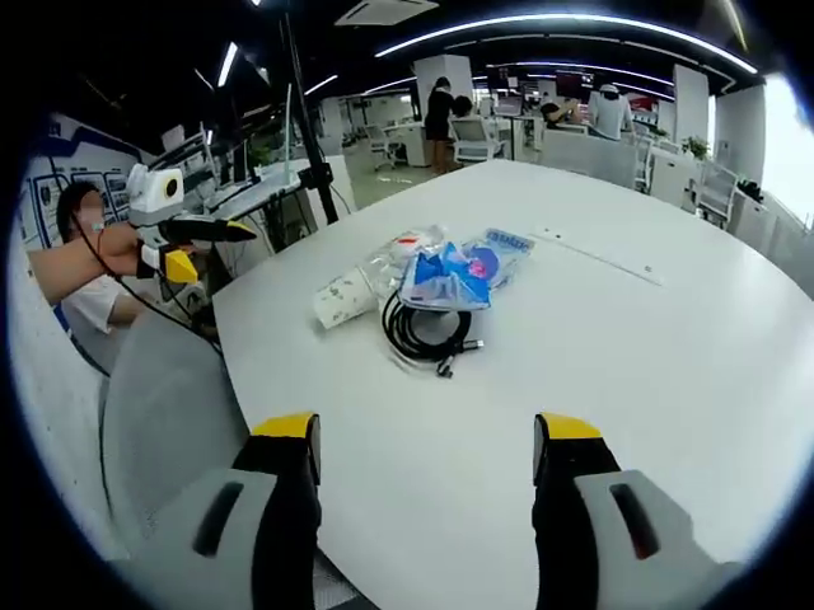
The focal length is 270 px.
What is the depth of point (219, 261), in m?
1.560
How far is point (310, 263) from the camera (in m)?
0.525
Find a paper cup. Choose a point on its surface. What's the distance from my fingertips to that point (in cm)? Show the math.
Where the fingertips would meet: pixel (442, 405), depth ≈ 12.8 cm
Paper cup: pixel (346, 298), depth ≈ 33.4 cm
Ahead = object depth - fingertip depth = 33.4 - 12.8 = 20.6 cm
Right of the fingertips ≈ -10.5 cm
Down from the fingertips ≈ -5.3 cm
Total distance = √(ahead² + right² + down²) = √(20.6² + (-10.5)² + (-5.3)²) = 23.7 cm
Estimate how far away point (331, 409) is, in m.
0.264
